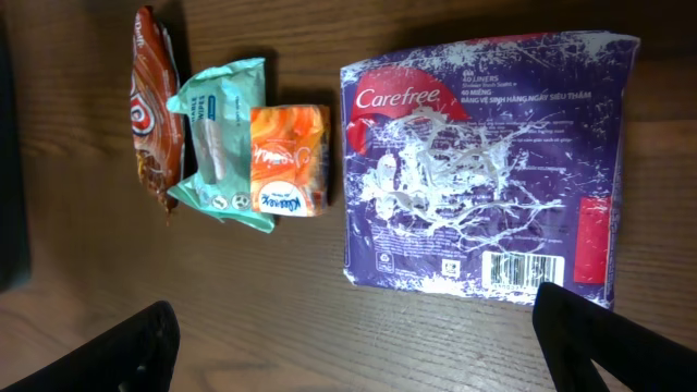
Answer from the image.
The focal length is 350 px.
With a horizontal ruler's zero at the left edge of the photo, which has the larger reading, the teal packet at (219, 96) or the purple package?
the purple package
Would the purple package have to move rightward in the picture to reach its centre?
no
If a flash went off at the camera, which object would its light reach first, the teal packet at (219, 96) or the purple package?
the purple package
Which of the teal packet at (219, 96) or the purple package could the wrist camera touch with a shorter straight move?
the purple package
